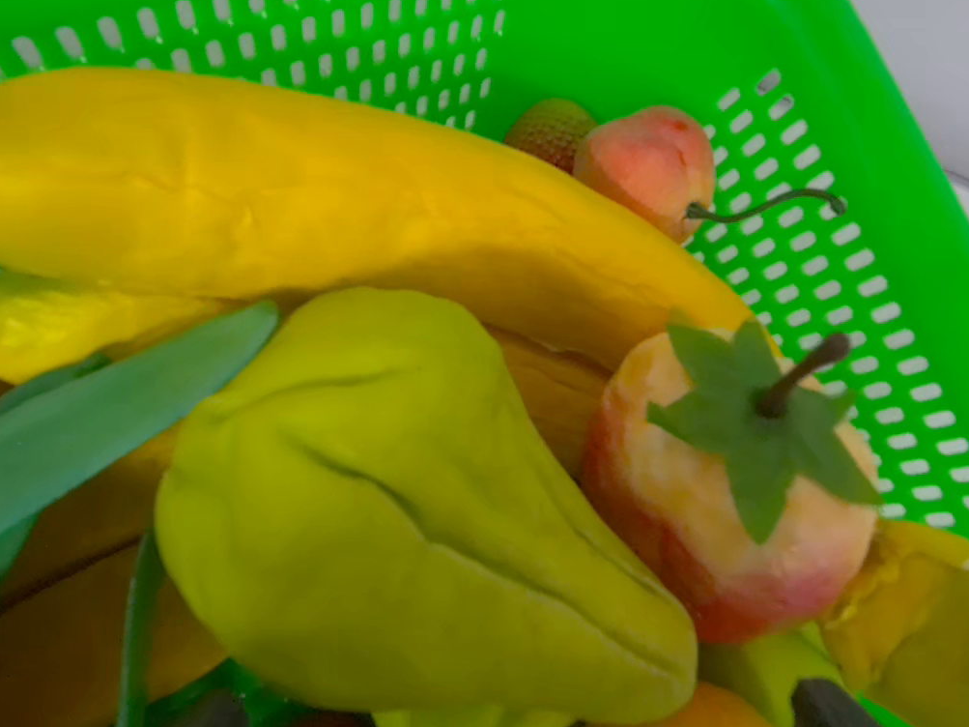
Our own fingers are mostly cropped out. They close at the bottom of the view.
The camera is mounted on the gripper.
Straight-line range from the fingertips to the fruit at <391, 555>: 1.1 in.
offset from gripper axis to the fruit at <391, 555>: Left by 0.6 in / up by 0.9 in.
